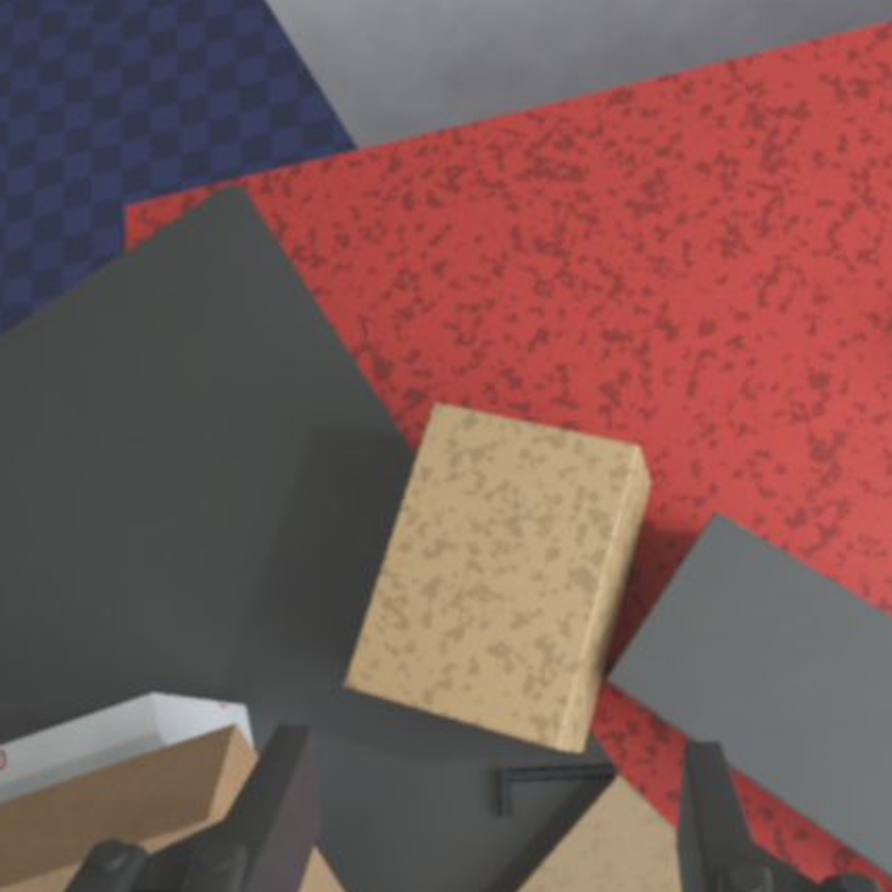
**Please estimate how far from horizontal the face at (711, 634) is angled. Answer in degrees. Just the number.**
0

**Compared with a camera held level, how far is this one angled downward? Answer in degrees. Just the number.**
66

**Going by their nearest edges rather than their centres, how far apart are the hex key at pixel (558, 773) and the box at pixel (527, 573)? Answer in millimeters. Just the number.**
4

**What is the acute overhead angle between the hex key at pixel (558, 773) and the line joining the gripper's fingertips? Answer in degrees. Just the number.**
5

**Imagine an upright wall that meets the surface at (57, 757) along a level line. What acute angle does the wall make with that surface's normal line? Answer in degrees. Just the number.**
0

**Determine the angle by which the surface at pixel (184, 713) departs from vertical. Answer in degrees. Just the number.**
0

